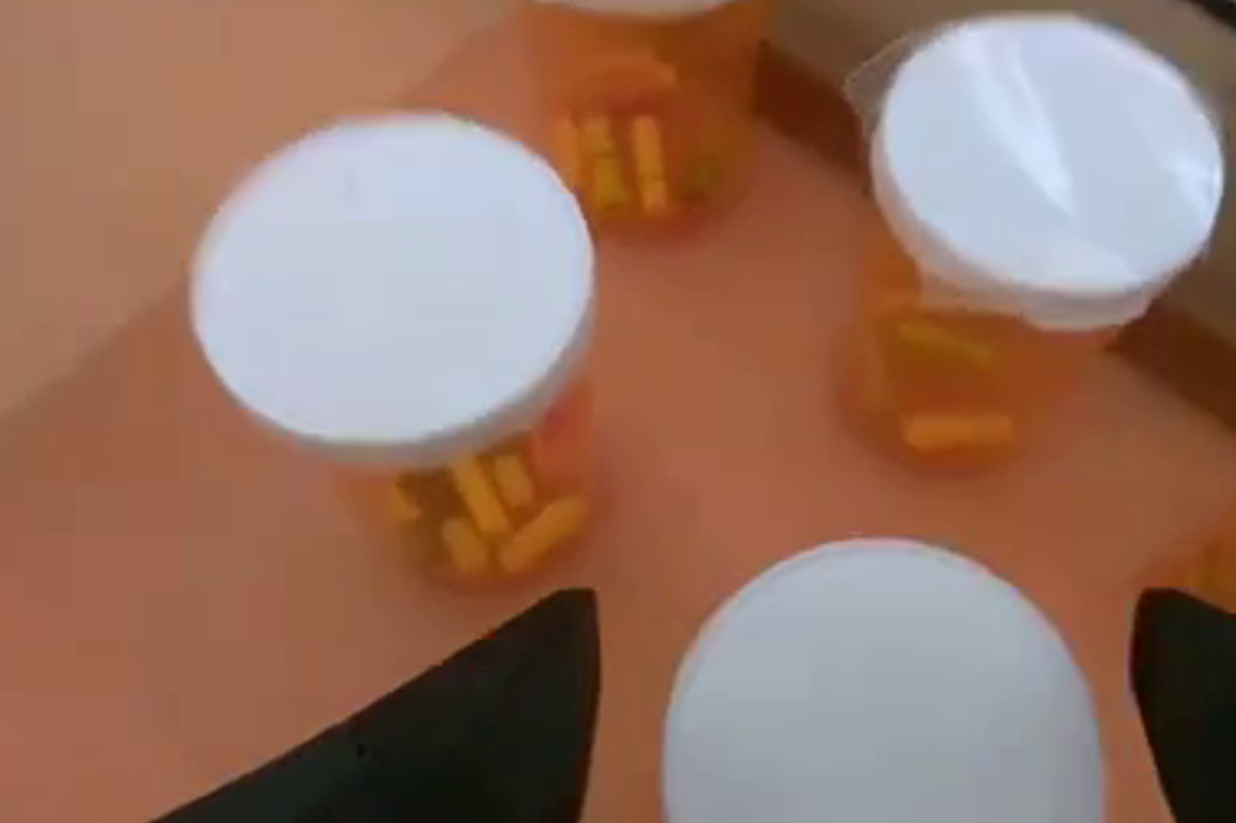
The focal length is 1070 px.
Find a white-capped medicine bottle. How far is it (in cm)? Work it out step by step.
Position in the image: (880, 765)
Endpoints: (663, 772), (1103, 772)
Apparent size = 1103 − 663 = 440 px
True size ≈ 4.3 cm
Distance from the camera = focal length × true size ÷ apparent size = 1070 × 4.3 ÷ 440 = 10.5 cm
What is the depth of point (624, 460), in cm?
18.6
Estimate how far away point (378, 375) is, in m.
0.114
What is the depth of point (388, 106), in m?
0.211
